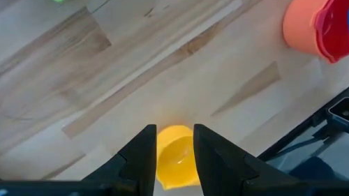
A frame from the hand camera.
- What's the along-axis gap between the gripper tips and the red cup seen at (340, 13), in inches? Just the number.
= 6.4
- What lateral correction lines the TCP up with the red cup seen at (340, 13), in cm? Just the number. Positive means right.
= +18.9
